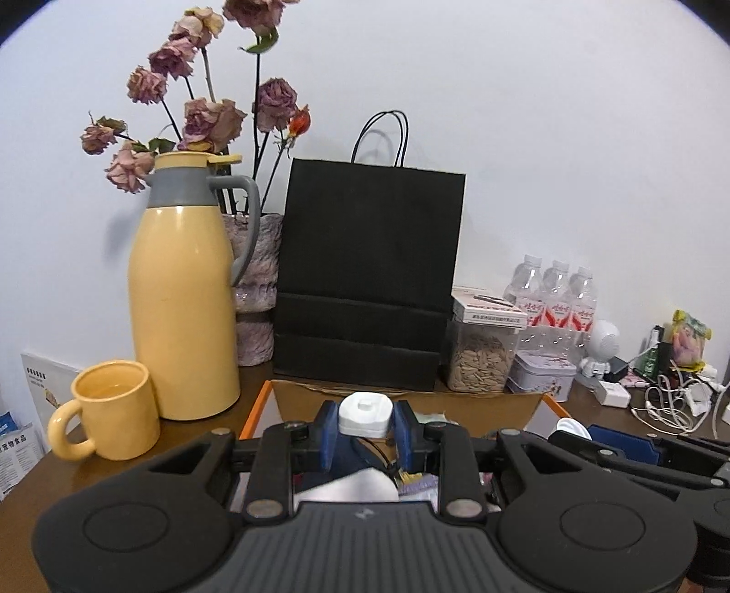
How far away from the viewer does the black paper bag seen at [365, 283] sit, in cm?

Close to 48.1 cm.

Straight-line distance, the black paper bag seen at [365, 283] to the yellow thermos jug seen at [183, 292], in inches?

Around 9.9 in.

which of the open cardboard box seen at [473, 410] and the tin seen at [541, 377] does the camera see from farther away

The tin, by depth.

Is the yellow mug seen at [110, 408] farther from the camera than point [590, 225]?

nope

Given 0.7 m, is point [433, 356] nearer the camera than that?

yep

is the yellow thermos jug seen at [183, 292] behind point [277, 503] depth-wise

yep

